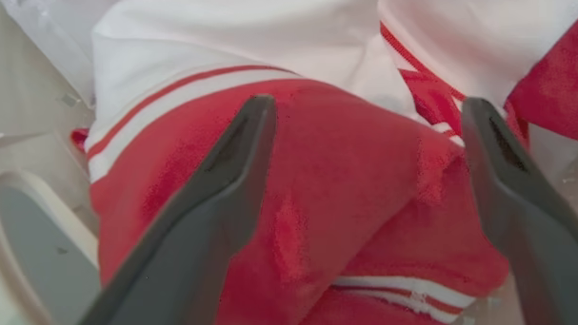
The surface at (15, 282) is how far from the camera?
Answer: 12.5 cm.
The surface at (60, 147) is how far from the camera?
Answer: 17.2 cm.
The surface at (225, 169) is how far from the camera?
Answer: 8.9 cm.
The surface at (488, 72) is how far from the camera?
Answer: 17.9 cm.
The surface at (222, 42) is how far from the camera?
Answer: 16.0 cm.
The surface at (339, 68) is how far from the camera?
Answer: 17.4 cm.
